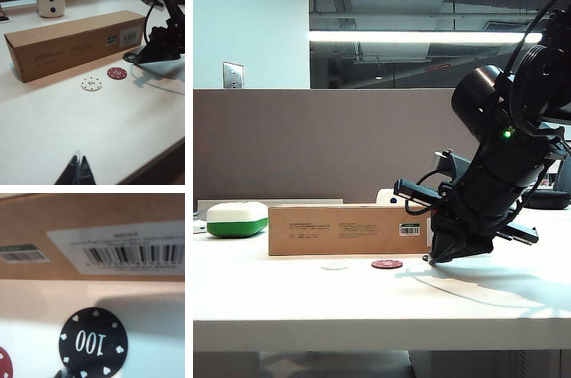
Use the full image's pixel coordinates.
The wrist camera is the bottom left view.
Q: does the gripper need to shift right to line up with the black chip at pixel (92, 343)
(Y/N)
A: Y.
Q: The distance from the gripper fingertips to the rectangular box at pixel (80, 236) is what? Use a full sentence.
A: Measured from the fingertips, the rectangular box at pixel (80, 236) is 6.4 cm away.
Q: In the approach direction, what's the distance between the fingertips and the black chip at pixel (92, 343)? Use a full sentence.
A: The remaining forward travel before the fingers are even with the black chip at pixel (92, 343) is 1.6 cm.
